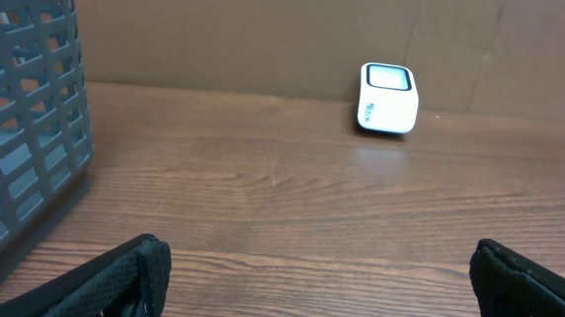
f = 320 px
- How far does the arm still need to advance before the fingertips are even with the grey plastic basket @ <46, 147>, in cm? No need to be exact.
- Approximately 16 cm
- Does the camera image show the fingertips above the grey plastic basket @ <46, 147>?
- No
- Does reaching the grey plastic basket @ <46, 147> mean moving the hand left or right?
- Left
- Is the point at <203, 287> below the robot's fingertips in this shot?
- Yes
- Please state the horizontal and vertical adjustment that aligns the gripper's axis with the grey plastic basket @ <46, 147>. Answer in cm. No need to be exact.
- 23 cm to the left, 5 cm down
